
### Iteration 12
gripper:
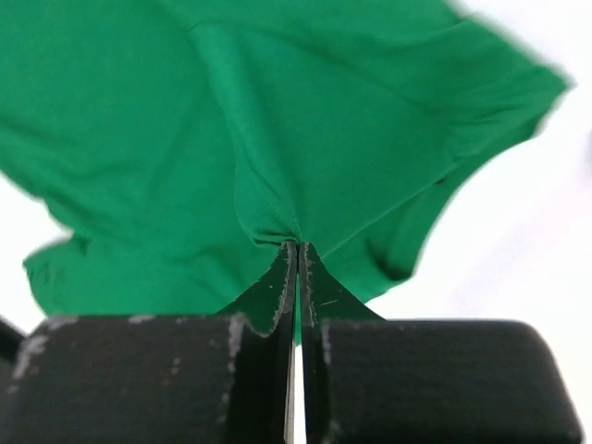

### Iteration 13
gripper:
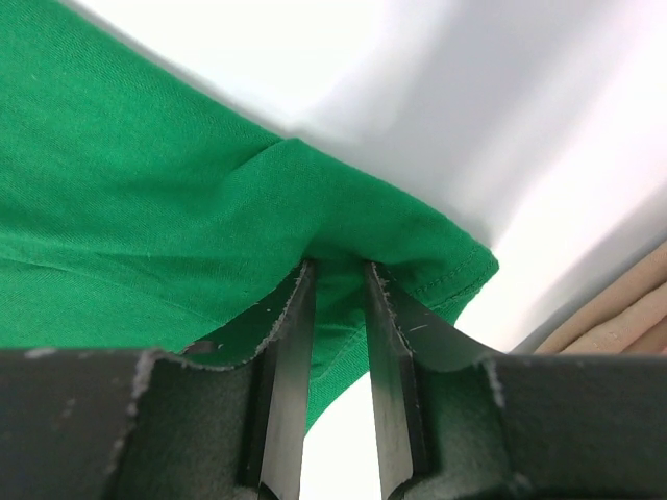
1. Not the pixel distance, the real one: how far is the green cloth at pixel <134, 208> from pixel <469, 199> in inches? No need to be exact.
4 inches
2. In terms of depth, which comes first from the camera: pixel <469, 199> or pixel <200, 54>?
Pixel <200, 54>
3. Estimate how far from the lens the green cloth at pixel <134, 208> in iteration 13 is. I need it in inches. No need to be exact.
5 inches
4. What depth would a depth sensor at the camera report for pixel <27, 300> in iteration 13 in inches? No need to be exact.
6 inches
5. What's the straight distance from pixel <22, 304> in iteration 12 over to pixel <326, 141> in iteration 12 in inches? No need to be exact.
12 inches
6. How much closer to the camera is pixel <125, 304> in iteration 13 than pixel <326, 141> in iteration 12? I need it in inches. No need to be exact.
6 inches
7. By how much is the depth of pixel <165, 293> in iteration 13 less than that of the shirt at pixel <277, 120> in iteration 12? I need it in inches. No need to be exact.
6 inches
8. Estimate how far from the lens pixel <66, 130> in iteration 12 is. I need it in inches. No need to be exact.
12 inches
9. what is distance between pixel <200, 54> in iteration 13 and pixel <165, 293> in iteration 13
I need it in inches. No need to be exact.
3 inches
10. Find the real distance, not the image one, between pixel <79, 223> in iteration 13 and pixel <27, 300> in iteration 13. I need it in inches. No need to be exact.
2 inches
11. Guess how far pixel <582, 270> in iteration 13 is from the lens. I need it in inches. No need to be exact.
6 inches
